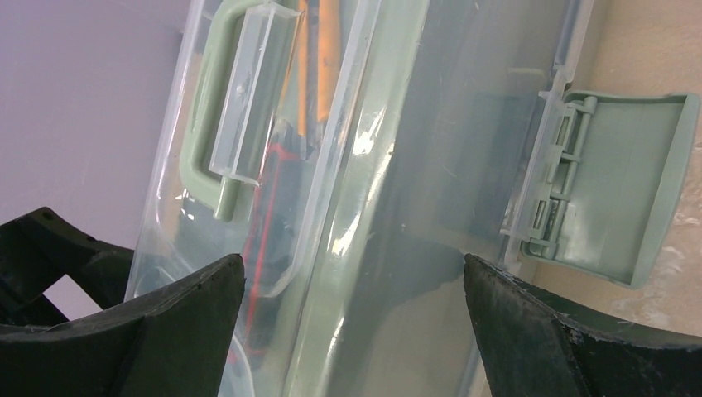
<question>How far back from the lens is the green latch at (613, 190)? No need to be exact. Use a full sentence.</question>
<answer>From the viewpoint of this photo, the green latch at (613, 190) is 171 mm away.</answer>
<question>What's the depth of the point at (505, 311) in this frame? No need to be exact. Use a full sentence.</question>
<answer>Along the camera's viewing axis, the point at (505, 311) is 107 mm out.</answer>
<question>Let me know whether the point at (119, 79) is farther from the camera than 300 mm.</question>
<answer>Yes</answer>
